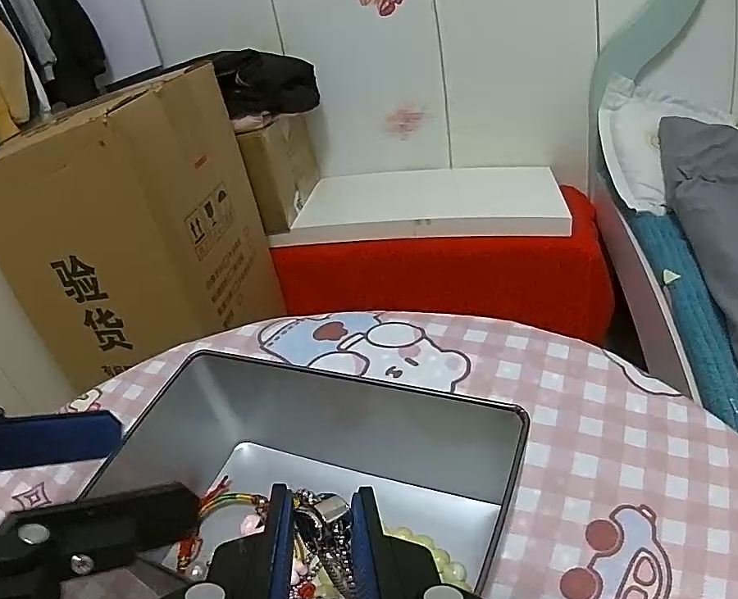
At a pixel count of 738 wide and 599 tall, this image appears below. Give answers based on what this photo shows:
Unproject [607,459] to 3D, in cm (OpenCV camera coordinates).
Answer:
(11.4, 7.0, 21.1)

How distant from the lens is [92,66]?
107.8 centimetres

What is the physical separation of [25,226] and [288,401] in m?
0.799

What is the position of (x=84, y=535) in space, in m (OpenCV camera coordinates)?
(-0.065, 0.053, 0.094)

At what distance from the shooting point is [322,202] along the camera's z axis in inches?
49.23

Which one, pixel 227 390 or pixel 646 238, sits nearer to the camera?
pixel 227 390

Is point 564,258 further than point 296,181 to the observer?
No

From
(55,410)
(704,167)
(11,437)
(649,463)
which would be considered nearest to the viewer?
(11,437)

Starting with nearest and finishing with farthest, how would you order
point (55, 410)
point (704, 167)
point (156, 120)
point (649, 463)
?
1. point (649, 463)
2. point (156, 120)
3. point (704, 167)
4. point (55, 410)

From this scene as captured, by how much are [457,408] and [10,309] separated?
3.404 feet

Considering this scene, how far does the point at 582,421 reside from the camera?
231 millimetres

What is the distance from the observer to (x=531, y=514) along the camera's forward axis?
19.6 centimetres

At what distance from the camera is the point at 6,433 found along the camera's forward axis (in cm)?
12.9

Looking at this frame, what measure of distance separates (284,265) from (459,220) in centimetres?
40.1

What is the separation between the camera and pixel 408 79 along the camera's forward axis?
1206 mm

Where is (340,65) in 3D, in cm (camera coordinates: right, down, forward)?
(-5.9, -60.5, 120.5)

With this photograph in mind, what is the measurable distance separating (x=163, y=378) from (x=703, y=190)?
3.171ft

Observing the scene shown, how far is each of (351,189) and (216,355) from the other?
1.129 meters

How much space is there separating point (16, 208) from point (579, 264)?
1.097 meters

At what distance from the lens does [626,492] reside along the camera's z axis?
0.642 feet

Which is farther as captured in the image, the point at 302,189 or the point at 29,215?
the point at 302,189

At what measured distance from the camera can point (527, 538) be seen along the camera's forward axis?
0.187 metres

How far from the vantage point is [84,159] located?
0.643 metres
